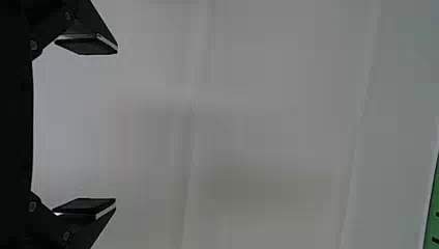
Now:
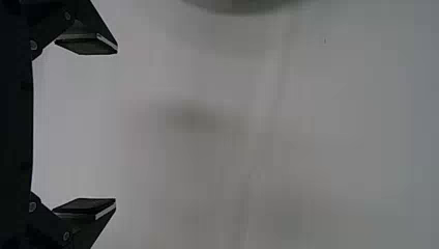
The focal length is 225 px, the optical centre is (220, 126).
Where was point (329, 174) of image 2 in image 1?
[254, 103]
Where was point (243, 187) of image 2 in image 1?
[188, 117]
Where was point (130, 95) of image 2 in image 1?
hidden
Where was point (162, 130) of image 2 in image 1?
[111, 73]
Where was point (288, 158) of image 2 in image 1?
[221, 92]
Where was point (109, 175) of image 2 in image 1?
[66, 117]
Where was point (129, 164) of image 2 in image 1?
[85, 105]
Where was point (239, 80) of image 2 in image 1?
[176, 28]
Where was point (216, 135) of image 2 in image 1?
[161, 76]
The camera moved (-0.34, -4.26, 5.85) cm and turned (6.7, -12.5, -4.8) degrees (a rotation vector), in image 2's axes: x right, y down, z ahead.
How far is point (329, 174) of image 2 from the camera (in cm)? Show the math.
Match in image 1: (254, 103)
Lens distortion: small
Without the rotation = (254, 103) rotated by (-6.7, 12.5, 4.8) degrees = (307, 134)
Shift in y = 134 - 174 = -40 px
Pixels from centre = 134 - 126 = 8 px
Depth = (focal length · move down - pixels from centre · move ahead) / shift = (225 · (-4.26) - 8 · 5.85) / (-40) = (-958.5 - 46.8) / (-40) = -1005.3 / (-40) = 25.1 cm
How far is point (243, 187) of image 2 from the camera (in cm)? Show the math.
Match in image 1: (188, 117)
Lens distortion: small
Without the rotation = (188, 117) rotated by (-6.7, 12.5, 4.8) degrees = (237, 143)
Shift in y = 143 - 187 = -44 px
Pixels from centre = 143 - 126 = 17 px
Depth = (focal length · move down - pixels from centre · move ahead) / shift = (225 · (-4.26) - 17 · 5.85) / (-44) = (-958.5 - 99.45) / (-44) = -1057.95 / (-44) = 24.0 cm
